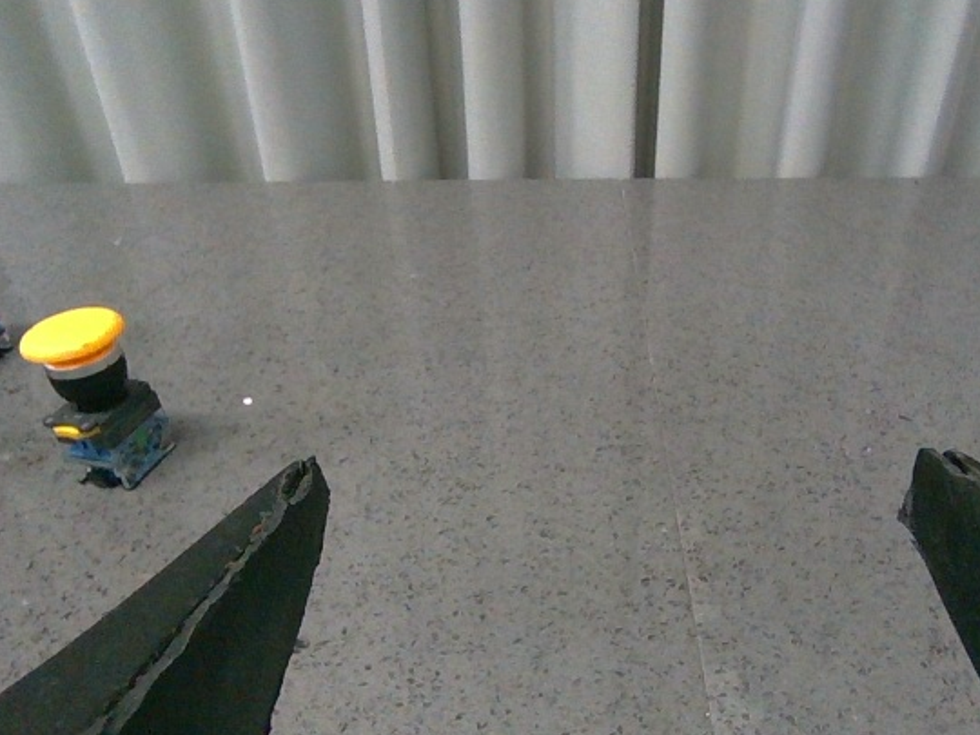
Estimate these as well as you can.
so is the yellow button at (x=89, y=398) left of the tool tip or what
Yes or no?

Yes

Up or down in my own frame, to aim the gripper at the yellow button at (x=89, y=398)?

Down

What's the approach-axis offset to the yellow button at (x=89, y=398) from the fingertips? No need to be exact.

~17 cm

